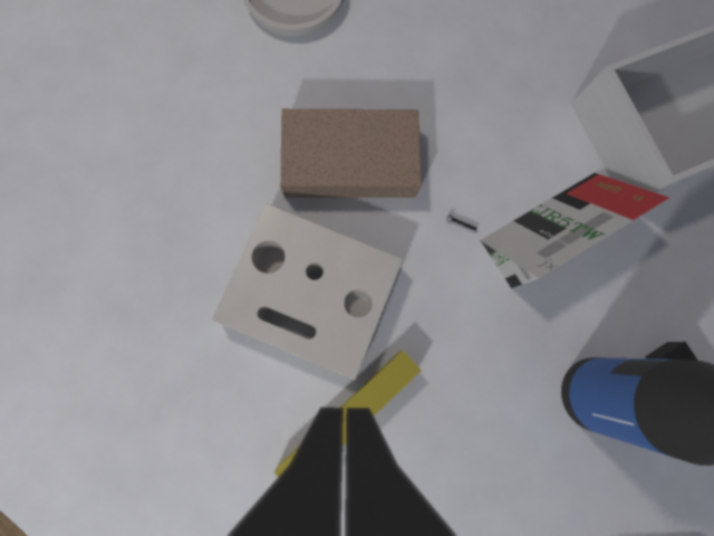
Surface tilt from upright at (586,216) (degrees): 41
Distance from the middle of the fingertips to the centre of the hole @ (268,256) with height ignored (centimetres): 10.8
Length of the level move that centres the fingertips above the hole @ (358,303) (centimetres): 5.6
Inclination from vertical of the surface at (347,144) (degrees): 90
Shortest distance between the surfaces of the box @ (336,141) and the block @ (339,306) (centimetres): 1.7
